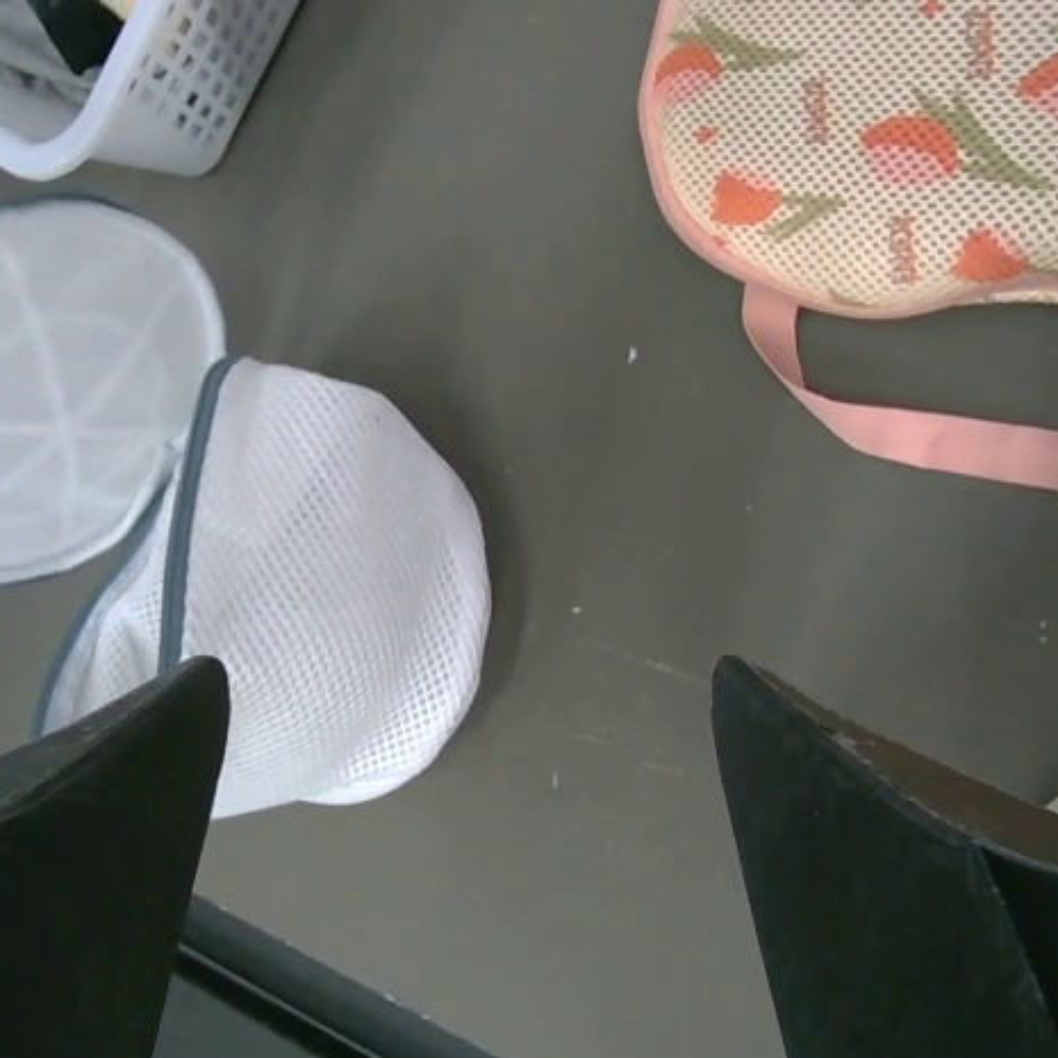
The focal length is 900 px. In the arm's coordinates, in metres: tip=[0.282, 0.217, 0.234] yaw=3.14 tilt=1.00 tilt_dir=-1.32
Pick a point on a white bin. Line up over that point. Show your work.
White bin: at (189, 58)
Going straight down, the gripper lands at: (674, 646)
Error right in the picture: about -0.184 m
Error up in the picture: about 0.243 m
Picture right, in the arm's axes = (cos(yaw), sin(yaw)) = (cos(3.14), sin(3.14)) = (-1.000, 0.002)
Picture up, in the arm's axes = (-sin(yaw), cos(yaw)) = (-0.002, -1.000)
Move = error right * picture right + error up * picture up = -0.184 * (-1.000, 0.002) + 0.243 * (-0.002, -1.000) = (0.184, -0.243) m
Target = tip + move = (0.282, 0.217) + (0.184, -0.243) = (0.466, -0.026) m
Length of the move = sqrt(0.184^2 + (-0.243)^2) = 0.305 m
Already lined up (within 0.02 m)? 0.305 >= 0.02, so no
